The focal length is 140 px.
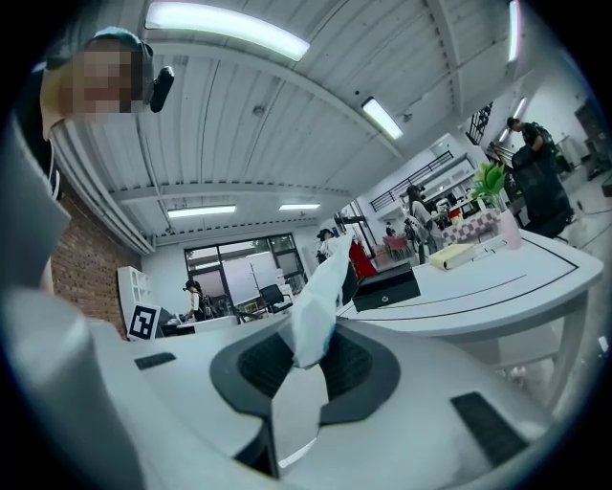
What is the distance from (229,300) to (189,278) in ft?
4.130

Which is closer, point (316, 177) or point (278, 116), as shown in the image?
point (278, 116)

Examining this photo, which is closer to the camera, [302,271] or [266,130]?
[266,130]

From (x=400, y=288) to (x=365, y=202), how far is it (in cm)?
689.7

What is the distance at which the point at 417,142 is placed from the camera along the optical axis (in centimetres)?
269.8

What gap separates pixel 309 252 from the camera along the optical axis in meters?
4.949

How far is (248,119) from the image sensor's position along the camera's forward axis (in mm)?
1419

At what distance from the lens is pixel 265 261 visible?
181.24 inches

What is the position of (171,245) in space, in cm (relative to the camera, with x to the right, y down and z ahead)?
(-364.7, 10.6, 309.4)

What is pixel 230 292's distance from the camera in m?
3.706

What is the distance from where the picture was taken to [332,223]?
572.7 cm

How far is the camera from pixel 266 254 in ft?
15.436

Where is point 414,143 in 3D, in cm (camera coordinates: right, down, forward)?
(278.3, -252.0, 273.7)

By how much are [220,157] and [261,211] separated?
2109 millimetres

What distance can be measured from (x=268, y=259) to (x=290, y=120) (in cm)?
393.9

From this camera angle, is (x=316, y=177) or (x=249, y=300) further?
(x=249, y=300)

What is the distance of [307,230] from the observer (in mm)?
5519

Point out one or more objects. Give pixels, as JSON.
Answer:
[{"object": "black box", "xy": [384, 288]}]
